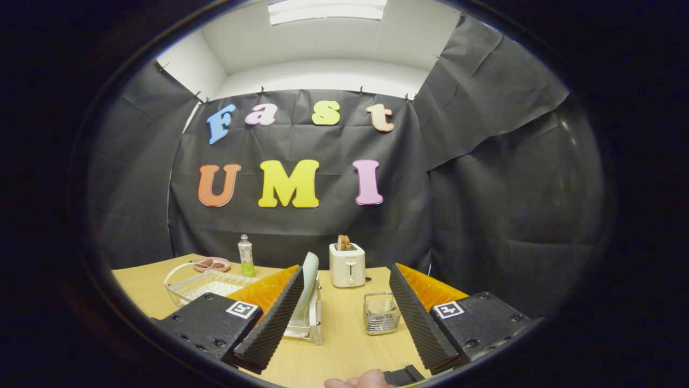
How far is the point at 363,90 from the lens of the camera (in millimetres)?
1192

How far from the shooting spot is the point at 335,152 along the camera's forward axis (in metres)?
1.045

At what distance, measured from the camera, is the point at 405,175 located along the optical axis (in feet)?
3.528

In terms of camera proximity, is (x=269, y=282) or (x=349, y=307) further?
(x=349, y=307)

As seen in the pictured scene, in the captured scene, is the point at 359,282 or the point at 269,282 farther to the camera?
the point at 359,282

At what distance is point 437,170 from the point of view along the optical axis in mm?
944

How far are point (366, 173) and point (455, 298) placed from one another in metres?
0.997

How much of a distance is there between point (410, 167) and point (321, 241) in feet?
2.526

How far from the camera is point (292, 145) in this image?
0.987 m

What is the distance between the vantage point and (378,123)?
1.131 meters

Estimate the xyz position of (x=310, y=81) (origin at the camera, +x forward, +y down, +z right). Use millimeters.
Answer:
(1131, -1153, -338)

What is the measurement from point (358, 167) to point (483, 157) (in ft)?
2.324

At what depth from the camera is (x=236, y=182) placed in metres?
0.869

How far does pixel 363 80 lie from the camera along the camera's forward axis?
1.218 metres

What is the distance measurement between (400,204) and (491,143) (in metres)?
0.691

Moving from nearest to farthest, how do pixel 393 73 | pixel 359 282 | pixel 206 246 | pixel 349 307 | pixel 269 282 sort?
pixel 269 282 → pixel 349 307 → pixel 359 282 → pixel 206 246 → pixel 393 73

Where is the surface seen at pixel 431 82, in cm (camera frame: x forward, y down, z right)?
(80.6, -90.6, 56.0)

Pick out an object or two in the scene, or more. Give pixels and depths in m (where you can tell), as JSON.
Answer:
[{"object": "wooden table", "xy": [344, 345]}, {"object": "plate", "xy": [309, 288]}, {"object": "white toaster", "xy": [347, 265], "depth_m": 0.573}, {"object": "small white dish rack", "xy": [313, 323], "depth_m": 0.236}, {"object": "small wire basket", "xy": [381, 313]}, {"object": "larger white wire tray", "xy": [202, 284]}]
